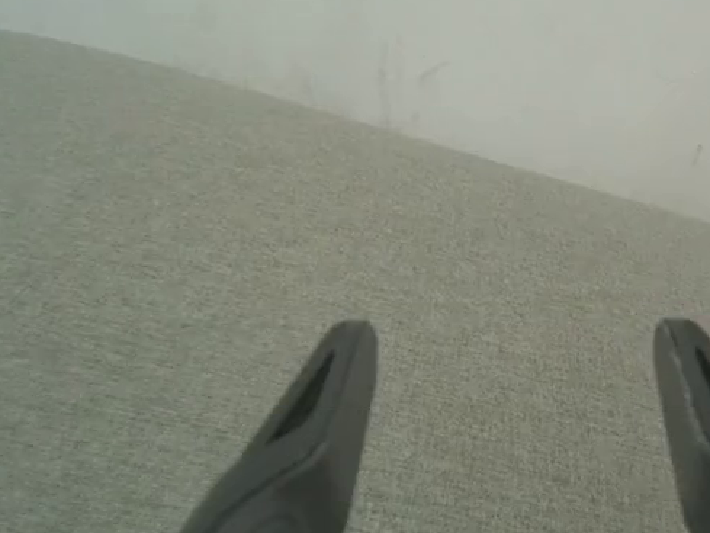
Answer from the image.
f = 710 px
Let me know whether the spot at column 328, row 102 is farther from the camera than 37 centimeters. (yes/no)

yes

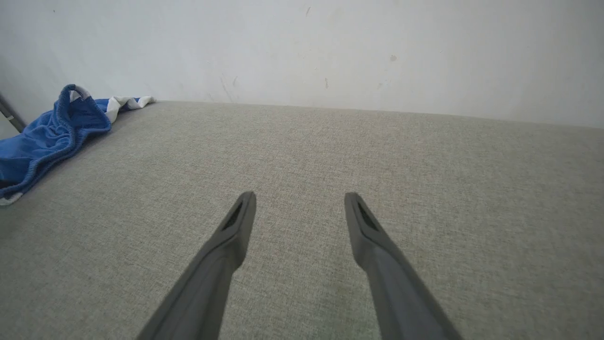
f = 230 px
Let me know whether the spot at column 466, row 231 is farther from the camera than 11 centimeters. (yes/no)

yes

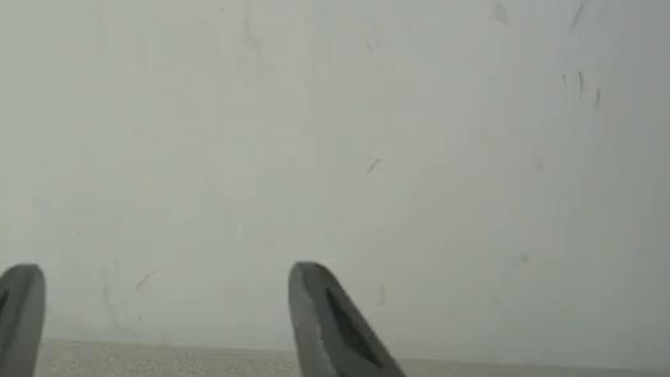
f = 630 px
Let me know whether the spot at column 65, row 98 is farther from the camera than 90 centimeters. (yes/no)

no

